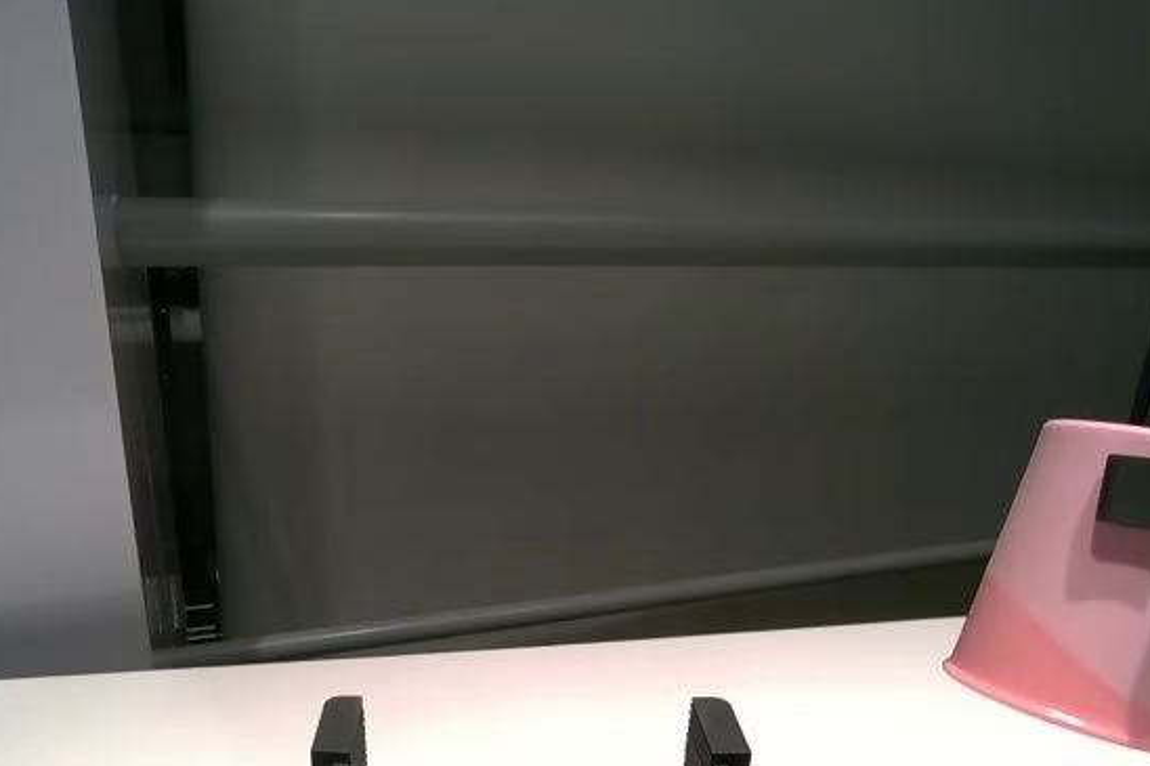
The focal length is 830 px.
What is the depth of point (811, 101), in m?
0.919
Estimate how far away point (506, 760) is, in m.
0.385
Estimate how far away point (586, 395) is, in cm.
93.9
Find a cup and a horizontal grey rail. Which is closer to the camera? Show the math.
Cup: pixel (1079, 594), depth ≈ 22.1 cm
Horizontal grey rail: pixel (618, 231), depth ≈ 66.4 cm
Comparison: 22.1 < 66.4
Closer to the camera: cup
